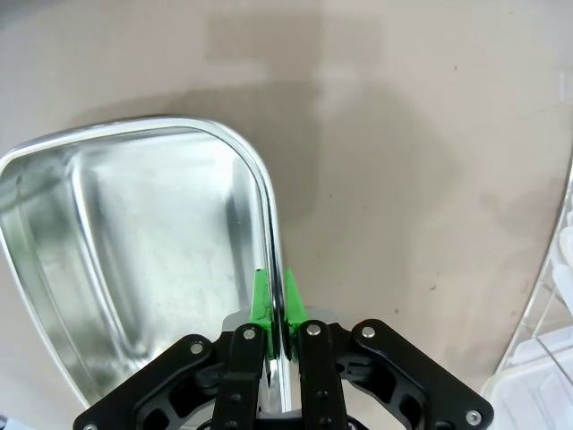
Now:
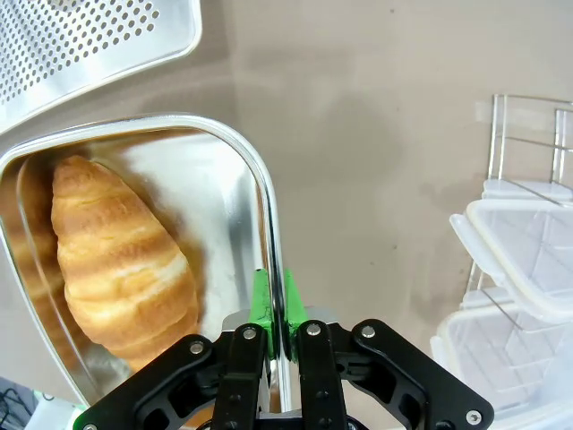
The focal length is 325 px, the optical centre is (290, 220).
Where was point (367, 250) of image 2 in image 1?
[389, 296]
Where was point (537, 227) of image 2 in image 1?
out of view
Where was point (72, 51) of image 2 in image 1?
out of view
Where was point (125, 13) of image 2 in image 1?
out of view
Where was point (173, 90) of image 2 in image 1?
[76, 44]
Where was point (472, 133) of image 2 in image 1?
[553, 116]
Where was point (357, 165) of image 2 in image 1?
[381, 159]
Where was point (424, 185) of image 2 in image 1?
[485, 196]
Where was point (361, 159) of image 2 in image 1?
[388, 150]
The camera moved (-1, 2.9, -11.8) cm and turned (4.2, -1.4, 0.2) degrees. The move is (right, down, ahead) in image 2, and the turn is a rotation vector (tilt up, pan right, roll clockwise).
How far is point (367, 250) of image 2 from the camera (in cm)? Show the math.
Match in image 1: (389, 296)
Lens distortion: small
Corrected for the turn = (389, 296) rotated by (-4.2, 1.4, -0.2) degrees = (400, 322)
Parallax in y = 322 - 250 = 72 px
Pixels from centre = 322 - 220 = 102 px
Depth = (focal length * move down - pixels from centre * move ahead) / parallax = (325 * 2.9 - 102 * (-11.8)) / 72 = (942.5 - (-1203.6)) / 72 = 2146.1 / 72 = 29.8 cm
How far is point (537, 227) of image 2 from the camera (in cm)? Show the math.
Match in image 1: out of view, so can't triangulate
Depth ≈ 27.3 cm
